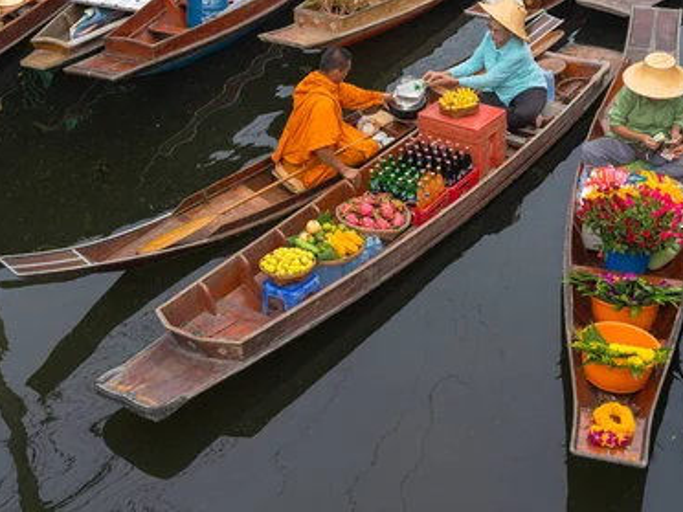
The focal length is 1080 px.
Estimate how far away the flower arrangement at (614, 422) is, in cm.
605.9
